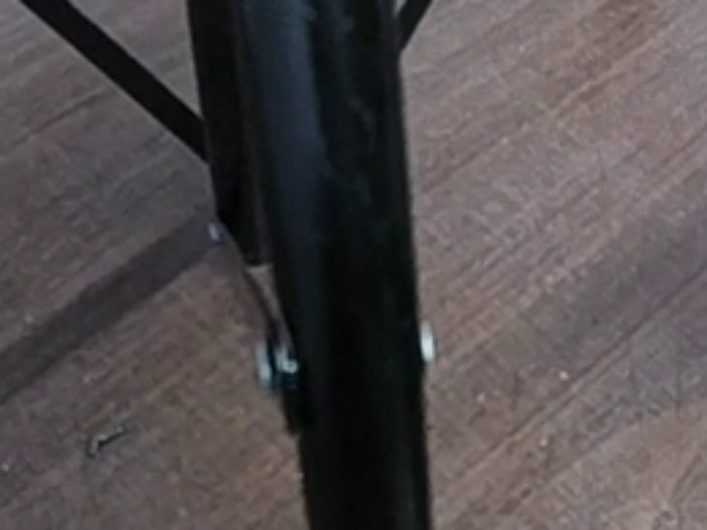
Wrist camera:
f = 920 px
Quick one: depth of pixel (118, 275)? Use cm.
Around 25.2 centimeters.

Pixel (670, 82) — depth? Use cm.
Around 30.6 centimeters.

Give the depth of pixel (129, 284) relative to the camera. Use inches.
Around 9.9 inches.

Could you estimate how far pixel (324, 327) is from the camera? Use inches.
Around 3.0 inches.

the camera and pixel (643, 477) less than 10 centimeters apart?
No.

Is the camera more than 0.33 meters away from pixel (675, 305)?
No.

